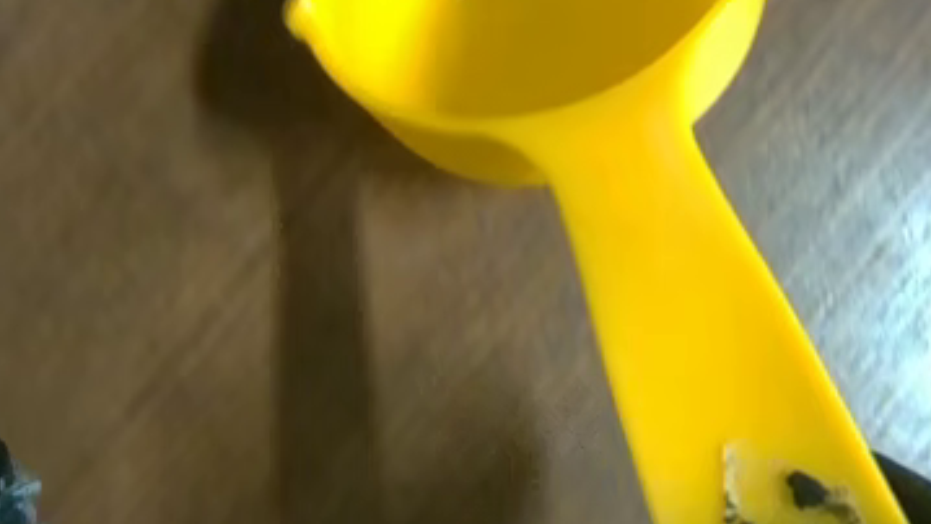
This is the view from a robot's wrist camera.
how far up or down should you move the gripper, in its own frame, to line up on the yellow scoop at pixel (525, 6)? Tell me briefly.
The gripper should go 0.037 m up.

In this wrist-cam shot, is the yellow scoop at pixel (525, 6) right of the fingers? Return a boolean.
True

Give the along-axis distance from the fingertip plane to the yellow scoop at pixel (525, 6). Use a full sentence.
The axial distance from the jaws to the yellow scoop at pixel (525, 6) is 0.074 m.

